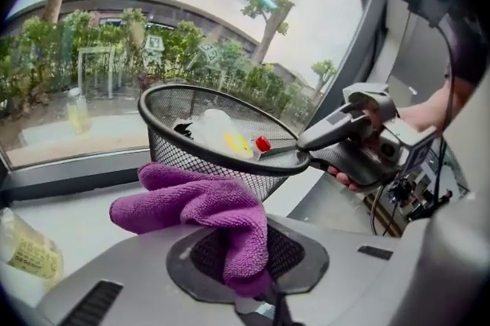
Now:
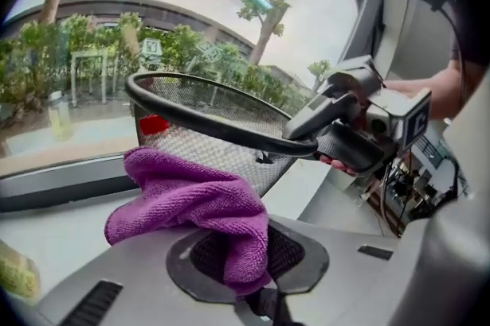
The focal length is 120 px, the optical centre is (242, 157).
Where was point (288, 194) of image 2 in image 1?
[291, 187]
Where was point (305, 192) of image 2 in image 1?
[306, 186]
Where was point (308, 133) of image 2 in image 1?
moved
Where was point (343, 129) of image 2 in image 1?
moved
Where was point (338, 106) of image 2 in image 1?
moved
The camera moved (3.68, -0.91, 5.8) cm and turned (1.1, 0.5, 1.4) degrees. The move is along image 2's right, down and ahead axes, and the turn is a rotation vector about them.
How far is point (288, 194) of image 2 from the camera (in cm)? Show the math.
Same point in image 1: (291, 187)
Lens distortion: small
Without the rotation = (291, 187) rotated by (-1.1, -0.5, -1.4) degrees = (291, 188)
Parallax in y = 188 - 194 = -6 px, too small to triangulate
Depth by eye ≈ 47.4 cm
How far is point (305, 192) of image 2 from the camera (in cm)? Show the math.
Same point in image 1: (306, 186)
Lens distortion: too large to triangulate
Depth by eye ≈ 53.2 cm
